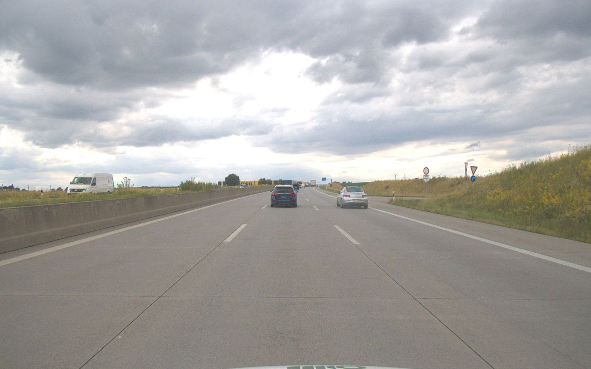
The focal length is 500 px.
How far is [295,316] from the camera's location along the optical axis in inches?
232

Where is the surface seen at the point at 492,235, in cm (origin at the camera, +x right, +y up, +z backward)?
(605, -163, -1569)

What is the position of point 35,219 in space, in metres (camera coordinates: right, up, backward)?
(-6.44, -0.88, -12.07)

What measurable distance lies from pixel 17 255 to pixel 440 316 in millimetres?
9048

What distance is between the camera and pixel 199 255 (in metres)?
10.9

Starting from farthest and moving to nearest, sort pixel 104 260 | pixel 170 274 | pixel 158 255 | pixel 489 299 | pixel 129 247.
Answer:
pixel 129 247
pixel 158 255
pixel 104 260
pixel 170 274
pixel 489 299

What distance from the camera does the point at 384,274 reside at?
874 cm

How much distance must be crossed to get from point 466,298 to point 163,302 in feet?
13.5

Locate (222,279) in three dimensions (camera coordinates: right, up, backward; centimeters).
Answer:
(-126, -151, -801)

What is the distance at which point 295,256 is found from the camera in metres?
10.8

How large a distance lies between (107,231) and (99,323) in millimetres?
11275

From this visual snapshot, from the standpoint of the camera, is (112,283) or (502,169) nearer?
(112,283)

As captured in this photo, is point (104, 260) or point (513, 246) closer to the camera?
point (104, 260)

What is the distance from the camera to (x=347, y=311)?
20.1 ft

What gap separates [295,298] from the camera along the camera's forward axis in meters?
6.79

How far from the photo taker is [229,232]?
16.1m

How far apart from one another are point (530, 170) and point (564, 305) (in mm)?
28720

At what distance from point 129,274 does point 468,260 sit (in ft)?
22.0

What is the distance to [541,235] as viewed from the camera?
1593cm

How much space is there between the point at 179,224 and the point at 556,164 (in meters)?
24.0

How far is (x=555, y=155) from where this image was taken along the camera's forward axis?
103 feet

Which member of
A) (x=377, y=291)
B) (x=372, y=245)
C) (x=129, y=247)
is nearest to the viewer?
(x=377, y=291)
